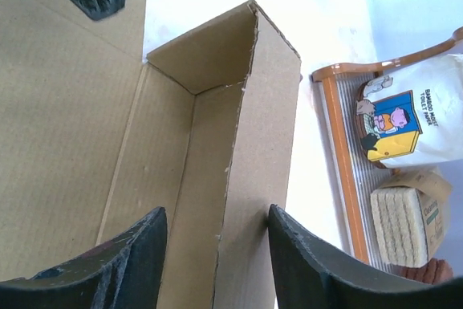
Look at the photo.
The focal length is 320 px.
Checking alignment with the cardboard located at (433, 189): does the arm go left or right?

Hmm, right.

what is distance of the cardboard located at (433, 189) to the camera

About 15.8 in.

